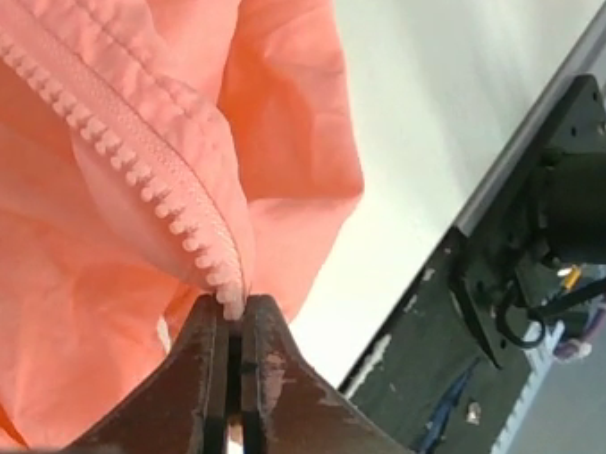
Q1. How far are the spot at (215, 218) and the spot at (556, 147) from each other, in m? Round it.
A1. Close to 0.36 m.

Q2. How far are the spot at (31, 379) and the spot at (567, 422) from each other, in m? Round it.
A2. Close to 0.39 m.

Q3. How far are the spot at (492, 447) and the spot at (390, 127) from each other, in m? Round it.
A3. Close to 0.19 m.

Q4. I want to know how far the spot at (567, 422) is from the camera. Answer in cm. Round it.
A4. Somewhere near 49 cm.

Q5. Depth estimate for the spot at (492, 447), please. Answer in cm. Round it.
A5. I'd estimate 42 cm.

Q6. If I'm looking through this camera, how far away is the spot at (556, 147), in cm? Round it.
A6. Maybe 46 cm.

